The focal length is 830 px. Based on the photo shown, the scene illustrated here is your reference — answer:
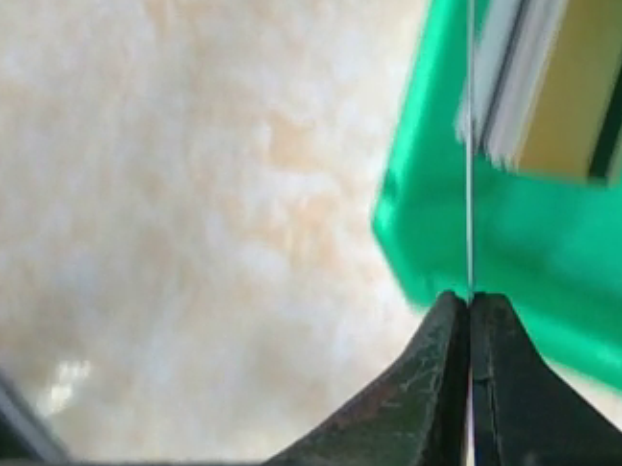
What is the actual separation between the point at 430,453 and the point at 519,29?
0.236 metres

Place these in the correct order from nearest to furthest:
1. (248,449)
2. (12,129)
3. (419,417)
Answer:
1. (419,417)
2. (248,449)
3. (12,129)

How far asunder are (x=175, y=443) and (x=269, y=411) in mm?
70

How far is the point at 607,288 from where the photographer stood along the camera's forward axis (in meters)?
0.326

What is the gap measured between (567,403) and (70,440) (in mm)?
482

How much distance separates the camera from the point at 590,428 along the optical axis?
8.1cm

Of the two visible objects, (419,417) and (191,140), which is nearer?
(419,417)

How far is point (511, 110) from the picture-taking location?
0.292 metres

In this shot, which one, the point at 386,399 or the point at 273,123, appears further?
the point at 273,123

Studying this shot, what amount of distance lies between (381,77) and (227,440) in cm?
20.8

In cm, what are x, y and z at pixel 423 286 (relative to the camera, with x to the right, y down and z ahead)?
(4.5, 2.1, 32.7)

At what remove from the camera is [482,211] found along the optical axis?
1.163 ft

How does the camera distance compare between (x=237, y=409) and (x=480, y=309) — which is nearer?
(x=480, y=309)

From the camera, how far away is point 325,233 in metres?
0.410

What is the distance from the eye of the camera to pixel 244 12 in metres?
0.428

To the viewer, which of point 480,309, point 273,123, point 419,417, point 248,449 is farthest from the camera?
point 248,449

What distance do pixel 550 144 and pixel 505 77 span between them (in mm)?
31

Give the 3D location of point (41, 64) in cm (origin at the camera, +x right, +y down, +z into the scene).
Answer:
(-15.1, -9.8, 51.9)

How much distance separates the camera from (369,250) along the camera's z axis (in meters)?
0.395

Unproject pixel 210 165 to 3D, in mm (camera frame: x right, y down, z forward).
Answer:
(-49, -35, 449)

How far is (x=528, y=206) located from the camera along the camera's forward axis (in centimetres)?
34.4

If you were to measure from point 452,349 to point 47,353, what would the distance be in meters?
0.462

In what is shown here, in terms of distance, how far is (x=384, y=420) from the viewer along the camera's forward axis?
8.8cm
